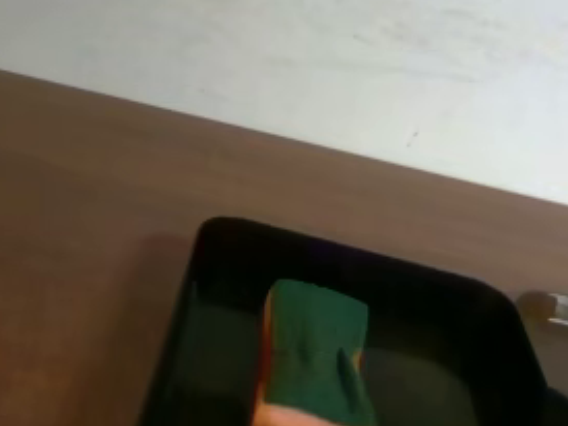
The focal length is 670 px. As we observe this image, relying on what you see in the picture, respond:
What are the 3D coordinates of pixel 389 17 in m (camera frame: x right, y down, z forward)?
(0.088, -0.168, 0.583)

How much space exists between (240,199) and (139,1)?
0.694 ft

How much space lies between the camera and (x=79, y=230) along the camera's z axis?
0.422 metres

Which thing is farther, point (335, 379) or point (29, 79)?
point (29, 79)

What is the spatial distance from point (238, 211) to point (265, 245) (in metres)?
0.098

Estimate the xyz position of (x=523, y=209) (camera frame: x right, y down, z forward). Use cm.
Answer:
(21.2, -0.3, 62.9)

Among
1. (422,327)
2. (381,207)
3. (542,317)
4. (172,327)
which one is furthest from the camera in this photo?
(381,207)

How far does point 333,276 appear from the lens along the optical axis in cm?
40.9

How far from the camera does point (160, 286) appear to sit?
0.397 m

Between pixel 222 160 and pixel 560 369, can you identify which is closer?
pixel 560 369

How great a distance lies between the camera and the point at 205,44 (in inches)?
23.46

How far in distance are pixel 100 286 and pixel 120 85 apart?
0.946 feet

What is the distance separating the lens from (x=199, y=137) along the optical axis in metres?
0.587

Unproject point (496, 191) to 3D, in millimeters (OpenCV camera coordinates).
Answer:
(196, -21, 651)

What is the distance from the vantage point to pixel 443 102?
61.9cm

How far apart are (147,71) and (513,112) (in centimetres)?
33.2

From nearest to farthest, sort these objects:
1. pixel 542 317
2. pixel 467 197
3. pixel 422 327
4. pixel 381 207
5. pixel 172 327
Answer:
pixel 172 327, pixel 422 327, pixel 542 317, pixel 381 207, pixel 467 197

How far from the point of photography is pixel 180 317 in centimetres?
36.3

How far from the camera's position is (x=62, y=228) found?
1.376 ft

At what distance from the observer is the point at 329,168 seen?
599 mm

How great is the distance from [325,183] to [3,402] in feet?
1.114

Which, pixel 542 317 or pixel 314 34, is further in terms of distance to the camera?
pixel 314 34

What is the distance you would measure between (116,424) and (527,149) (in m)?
0.475
